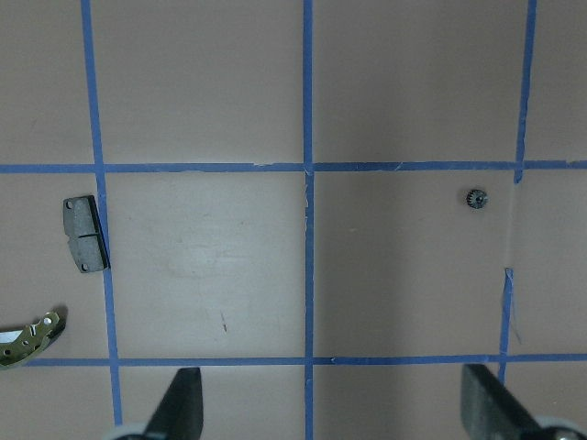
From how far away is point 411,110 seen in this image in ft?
1.564

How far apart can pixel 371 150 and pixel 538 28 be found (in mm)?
225

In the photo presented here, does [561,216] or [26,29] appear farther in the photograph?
[561,216]

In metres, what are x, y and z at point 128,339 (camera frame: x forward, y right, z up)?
(0.516, -0.205, -0.147)

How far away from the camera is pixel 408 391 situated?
53.4 centimetres

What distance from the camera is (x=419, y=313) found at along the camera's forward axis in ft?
1.696

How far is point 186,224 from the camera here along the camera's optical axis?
19.43 inches

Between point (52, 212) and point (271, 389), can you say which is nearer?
point (52, 212)

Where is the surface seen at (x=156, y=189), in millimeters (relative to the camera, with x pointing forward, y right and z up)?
(486, -162, 34)

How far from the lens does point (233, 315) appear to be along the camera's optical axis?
1.683 ft

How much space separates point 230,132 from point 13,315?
0.343 metres

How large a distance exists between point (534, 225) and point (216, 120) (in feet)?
1.279

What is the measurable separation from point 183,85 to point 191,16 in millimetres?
72

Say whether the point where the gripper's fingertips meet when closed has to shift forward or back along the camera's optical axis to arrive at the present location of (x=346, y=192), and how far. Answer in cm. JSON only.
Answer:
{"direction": "forward", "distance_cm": 33.1}

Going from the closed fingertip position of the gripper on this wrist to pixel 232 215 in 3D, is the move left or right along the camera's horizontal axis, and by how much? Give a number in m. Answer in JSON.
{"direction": "left", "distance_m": 0.087}

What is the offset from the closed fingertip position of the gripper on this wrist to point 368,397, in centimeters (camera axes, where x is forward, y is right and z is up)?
(37.4, 7.7, -16.6)

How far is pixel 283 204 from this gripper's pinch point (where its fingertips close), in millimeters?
341

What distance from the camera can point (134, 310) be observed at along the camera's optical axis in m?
0.510

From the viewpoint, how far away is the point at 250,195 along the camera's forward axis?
48.9 centimetres

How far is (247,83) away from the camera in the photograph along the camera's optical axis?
46.9cm

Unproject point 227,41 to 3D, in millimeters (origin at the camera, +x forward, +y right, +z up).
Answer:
(461, -76, 193)

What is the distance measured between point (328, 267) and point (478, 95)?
0.258m

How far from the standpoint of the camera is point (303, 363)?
52.4 cm

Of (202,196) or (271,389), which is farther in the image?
(271,389)
